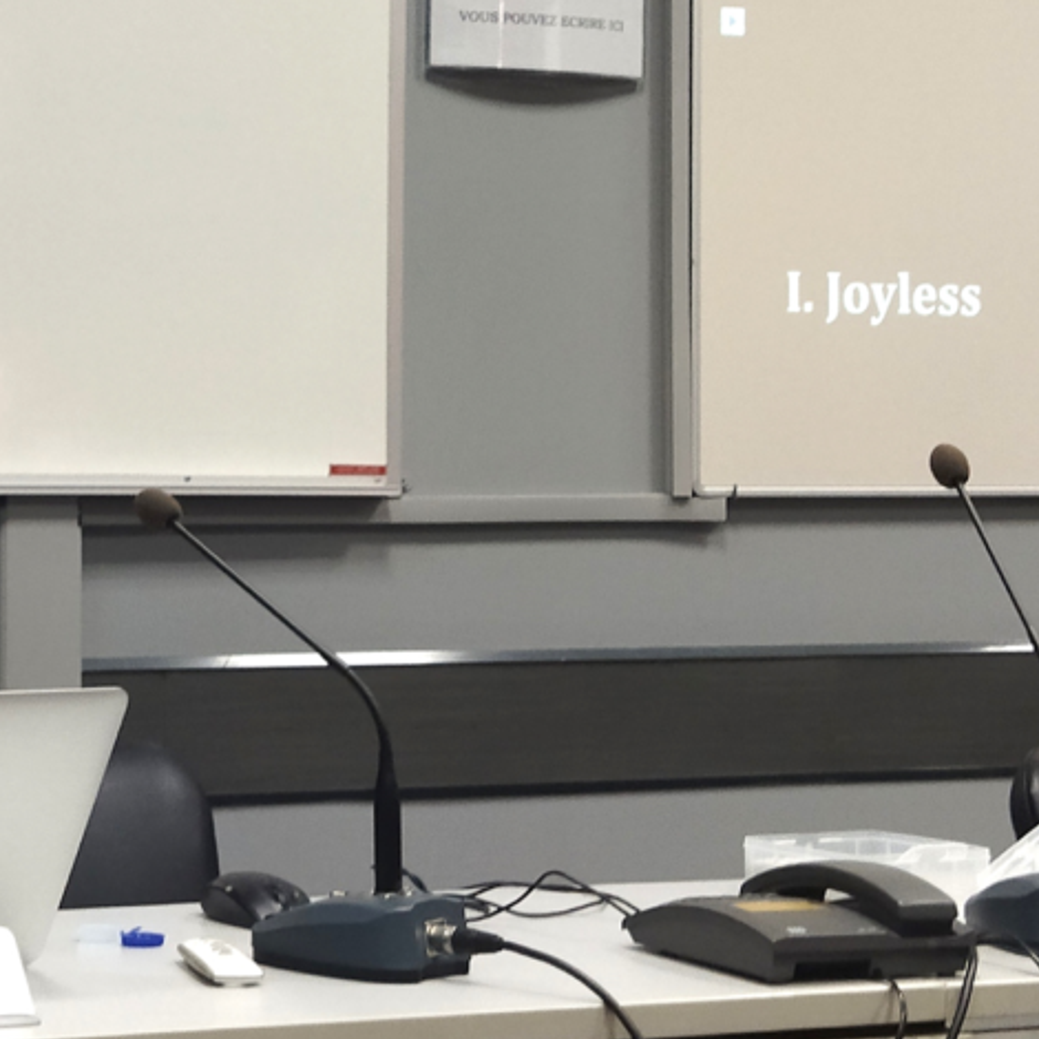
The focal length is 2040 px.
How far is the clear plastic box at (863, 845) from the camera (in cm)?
202.1
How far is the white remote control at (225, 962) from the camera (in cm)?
151.6
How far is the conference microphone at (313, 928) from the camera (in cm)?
150.1
